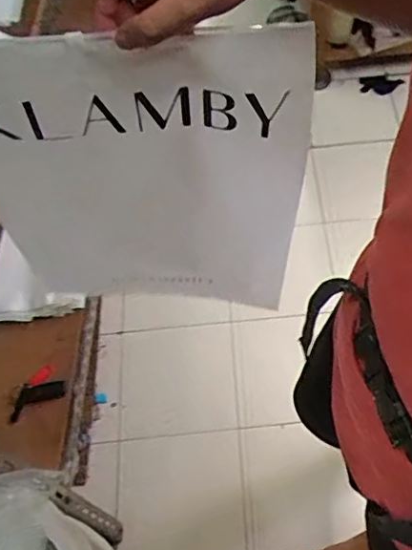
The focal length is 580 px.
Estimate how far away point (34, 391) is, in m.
1.070
